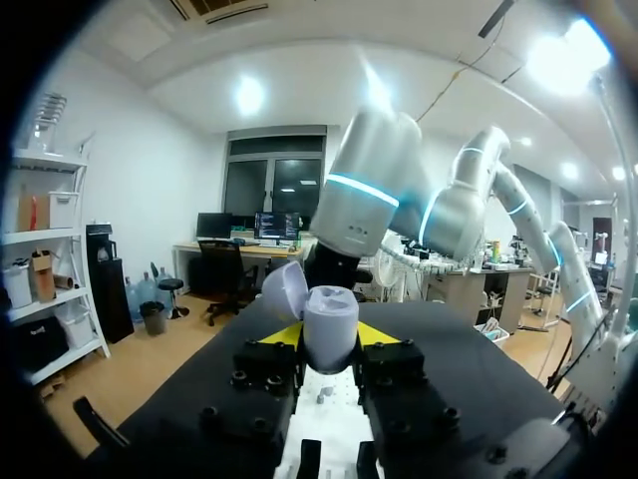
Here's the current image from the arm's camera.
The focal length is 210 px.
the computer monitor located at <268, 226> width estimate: 0.306 meters
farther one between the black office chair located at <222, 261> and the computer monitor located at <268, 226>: the computer monitor
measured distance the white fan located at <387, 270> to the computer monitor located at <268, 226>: 1.708 meters
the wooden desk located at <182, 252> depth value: 2.422 meters
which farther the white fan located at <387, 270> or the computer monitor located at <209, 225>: the computer monitor
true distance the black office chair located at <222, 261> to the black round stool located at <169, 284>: 0.715 meters
